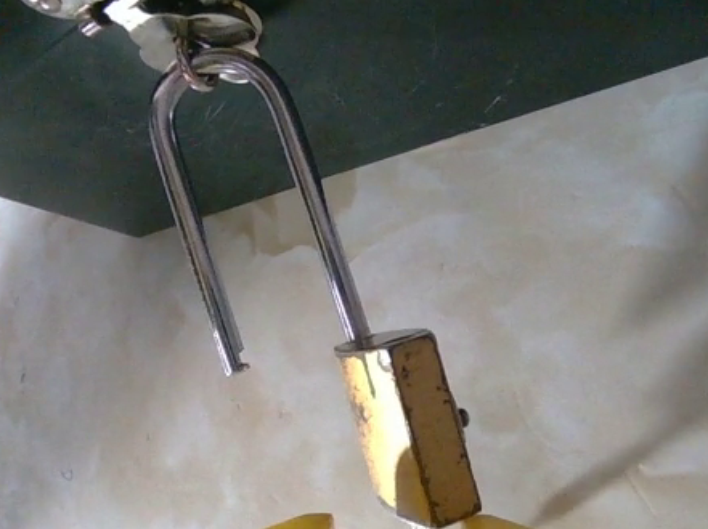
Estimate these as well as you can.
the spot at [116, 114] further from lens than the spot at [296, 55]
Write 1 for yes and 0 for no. 1
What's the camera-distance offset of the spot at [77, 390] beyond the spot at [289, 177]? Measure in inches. 2.3
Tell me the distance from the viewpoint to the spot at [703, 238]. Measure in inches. 4.0
